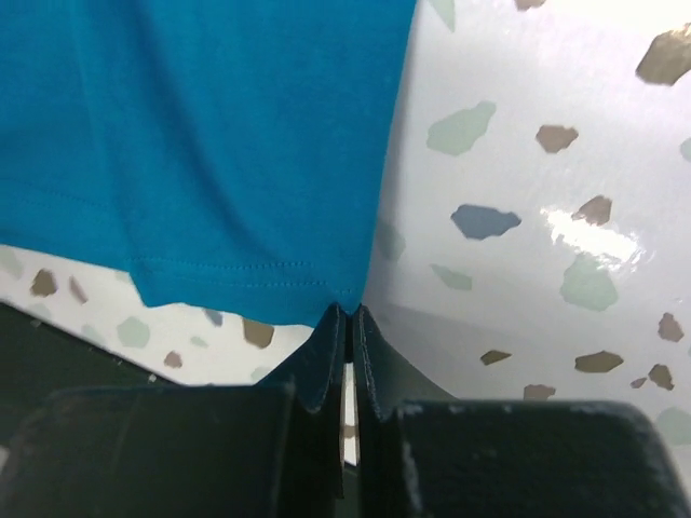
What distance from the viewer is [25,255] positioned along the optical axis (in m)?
0.192

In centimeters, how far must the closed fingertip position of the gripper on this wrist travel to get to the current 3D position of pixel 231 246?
5.0

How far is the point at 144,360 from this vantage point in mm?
199

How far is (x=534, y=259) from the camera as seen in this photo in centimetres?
13.0

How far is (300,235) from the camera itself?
0.144 metres

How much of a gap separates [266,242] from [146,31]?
7.6cm

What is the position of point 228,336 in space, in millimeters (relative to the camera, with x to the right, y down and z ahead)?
(-53, 30, 178)

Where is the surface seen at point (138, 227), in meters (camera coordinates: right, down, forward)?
(-0.082, -0.015, 0.160)

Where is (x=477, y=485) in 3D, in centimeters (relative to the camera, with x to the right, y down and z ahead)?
(0.9, 1.5, 2.9)

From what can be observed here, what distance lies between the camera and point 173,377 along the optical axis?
0.647ft

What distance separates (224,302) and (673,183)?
0.491ft

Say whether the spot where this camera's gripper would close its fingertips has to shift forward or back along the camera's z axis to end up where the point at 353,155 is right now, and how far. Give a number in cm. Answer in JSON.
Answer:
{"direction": "back", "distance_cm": 2.0}

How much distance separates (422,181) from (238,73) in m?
0.065

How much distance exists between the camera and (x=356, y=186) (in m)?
0.132

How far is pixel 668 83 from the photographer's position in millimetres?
104

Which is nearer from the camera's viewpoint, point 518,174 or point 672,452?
point 518,174

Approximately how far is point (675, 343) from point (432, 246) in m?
0.079

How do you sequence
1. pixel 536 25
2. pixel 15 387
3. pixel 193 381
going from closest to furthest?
pixel 536 25 → pixel 193 381 → pixel 15 387

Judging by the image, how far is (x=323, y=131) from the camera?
128 mm

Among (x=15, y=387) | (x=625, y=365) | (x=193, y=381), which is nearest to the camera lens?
(x=625, y=365)

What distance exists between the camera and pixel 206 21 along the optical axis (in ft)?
0.410

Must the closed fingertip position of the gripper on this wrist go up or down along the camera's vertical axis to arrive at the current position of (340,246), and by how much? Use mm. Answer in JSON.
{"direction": "up", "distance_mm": 24}

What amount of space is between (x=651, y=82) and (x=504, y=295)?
0.069 m

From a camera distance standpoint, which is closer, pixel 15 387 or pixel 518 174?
pixel 518 174

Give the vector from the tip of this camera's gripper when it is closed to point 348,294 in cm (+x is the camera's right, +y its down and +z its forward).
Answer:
(-0.1, -0.8, -0.3)

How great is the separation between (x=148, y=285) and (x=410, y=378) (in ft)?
0.419

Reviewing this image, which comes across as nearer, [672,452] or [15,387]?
[672,452]
